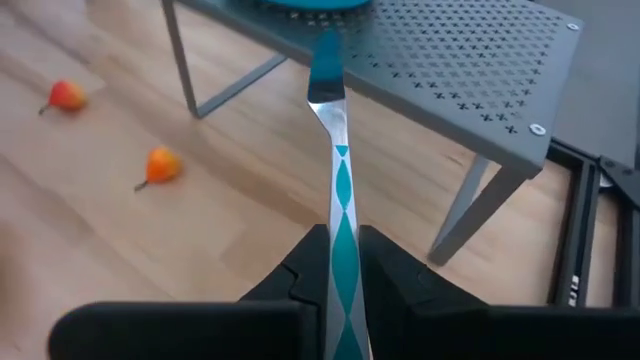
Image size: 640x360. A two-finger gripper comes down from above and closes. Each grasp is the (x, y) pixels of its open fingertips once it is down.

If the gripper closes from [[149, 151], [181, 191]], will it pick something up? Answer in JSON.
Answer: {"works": true}

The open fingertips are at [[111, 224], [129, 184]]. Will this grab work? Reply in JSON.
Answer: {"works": false, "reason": "misses"}

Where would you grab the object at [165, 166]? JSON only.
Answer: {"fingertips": [[137, 181], [192, 162]]}

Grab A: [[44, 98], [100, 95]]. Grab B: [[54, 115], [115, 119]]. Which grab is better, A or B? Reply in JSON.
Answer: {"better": "A", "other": "misses"}

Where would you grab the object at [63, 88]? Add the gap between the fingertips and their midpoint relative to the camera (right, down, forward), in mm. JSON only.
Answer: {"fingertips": [[40, 99], [100, 102]], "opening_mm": 65, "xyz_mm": [-287, -94, 373]}

